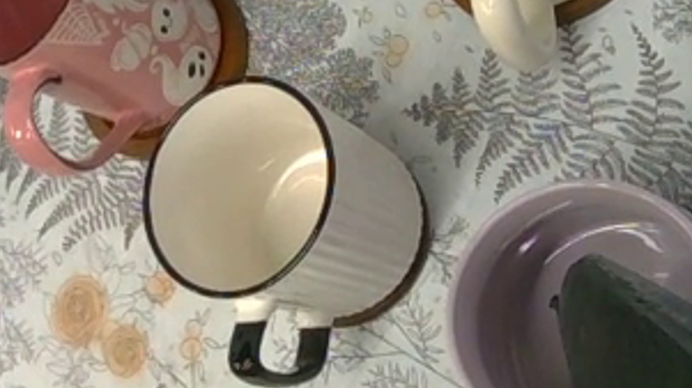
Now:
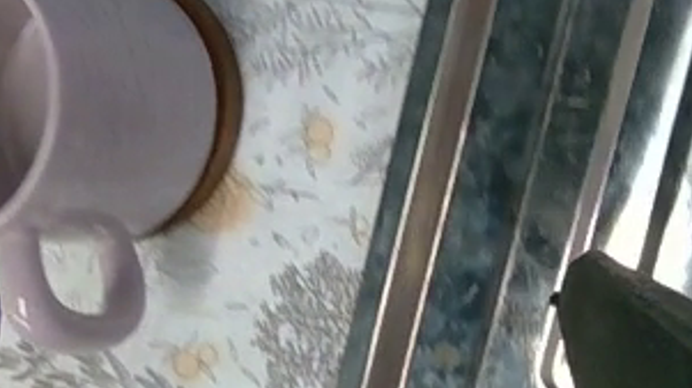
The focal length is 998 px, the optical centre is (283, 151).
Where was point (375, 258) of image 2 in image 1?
out of view
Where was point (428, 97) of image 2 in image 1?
out of view
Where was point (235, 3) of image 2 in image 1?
out of view
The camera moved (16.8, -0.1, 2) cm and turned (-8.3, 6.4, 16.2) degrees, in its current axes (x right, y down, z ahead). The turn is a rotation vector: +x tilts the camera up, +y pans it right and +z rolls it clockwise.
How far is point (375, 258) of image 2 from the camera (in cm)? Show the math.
Same point in image 1: out of view, so can't triangulate
Depth ≈ 35.0 cm
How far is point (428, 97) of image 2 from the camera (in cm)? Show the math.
Same point in image 1: out of view, so can't triangulate
Depth ≈ 34.1 cm
